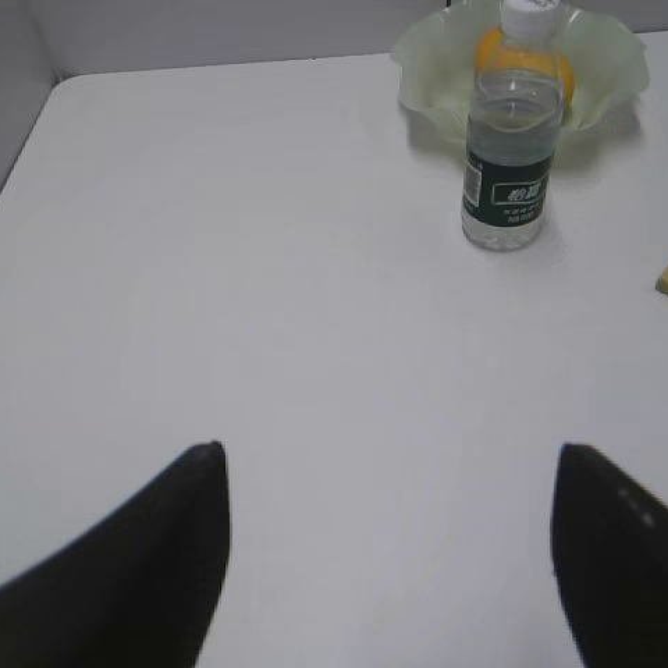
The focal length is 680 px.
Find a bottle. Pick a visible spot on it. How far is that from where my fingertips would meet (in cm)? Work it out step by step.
Where the fingertips would meet: pixel (385, 489), depth: about 12.0 cm
Bottle: pixel (517, 110), depth: about 41.7 cm
Forward = object depth - fingertip depth = 41.7 - 12.0 = 29.7 cm
Right of the fingertips: about 8.5 cm
Down from the fingertips: about -15.2 cm
Straight-line distance = sqrt(forward^2 + right^2 + down^2) = sqrt(29.7^2 + 8.5^2 + (-15.2)^2) = 34.4 cm
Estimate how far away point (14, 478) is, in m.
0.392
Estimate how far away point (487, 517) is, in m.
0.362
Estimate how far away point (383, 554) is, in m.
0.352
